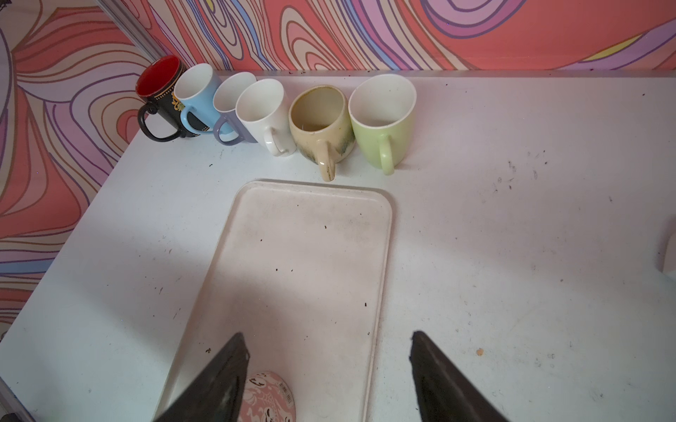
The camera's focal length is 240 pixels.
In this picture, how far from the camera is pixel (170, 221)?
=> ~18.0 inches
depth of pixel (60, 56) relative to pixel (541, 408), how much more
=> ~11.2 inches
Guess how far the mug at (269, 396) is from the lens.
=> ~9.9 inches
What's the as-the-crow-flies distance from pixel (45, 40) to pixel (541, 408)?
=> ~38.2 inches
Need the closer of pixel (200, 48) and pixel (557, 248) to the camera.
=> Pixel (557, 248)
